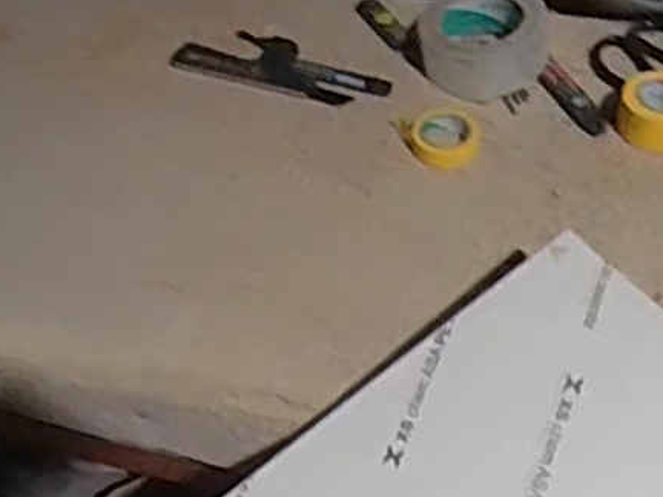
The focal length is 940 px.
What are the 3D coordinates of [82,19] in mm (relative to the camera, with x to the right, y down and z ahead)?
(-253, -233, 981)

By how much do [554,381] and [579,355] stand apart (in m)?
0.025

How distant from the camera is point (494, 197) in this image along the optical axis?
0.774 m

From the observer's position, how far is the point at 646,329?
23.65 inches

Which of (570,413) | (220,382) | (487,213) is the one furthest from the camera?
(487,213)

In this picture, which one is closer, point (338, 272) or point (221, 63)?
point (338, 272)

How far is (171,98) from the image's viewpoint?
2.941 feet

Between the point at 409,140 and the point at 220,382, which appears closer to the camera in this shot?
the point at 220,382

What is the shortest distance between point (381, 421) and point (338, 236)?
199 mm

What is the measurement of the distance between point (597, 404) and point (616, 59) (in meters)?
0.409

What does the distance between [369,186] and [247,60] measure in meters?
0.202

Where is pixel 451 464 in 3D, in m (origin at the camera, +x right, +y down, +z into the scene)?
(0.075, 0.134, 0.581)

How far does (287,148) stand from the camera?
83.9 centimetres

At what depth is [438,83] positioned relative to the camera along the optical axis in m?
0.873

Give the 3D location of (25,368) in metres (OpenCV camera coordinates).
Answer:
(-0.223, 0.088, 0.692)

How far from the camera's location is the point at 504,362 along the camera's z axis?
0.609 m

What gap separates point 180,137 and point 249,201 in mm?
113

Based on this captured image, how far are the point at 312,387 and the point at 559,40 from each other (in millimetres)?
416

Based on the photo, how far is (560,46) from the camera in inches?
34.30

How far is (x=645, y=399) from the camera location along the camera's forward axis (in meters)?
0.577

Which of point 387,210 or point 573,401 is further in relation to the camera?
point 387,210

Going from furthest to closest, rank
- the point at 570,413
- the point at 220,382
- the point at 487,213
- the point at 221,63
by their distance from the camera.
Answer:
the point at 221,63 → the point at 487,213 → the point at 220,382 → the point at 570,413

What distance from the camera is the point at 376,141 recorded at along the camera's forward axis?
82.9 cm
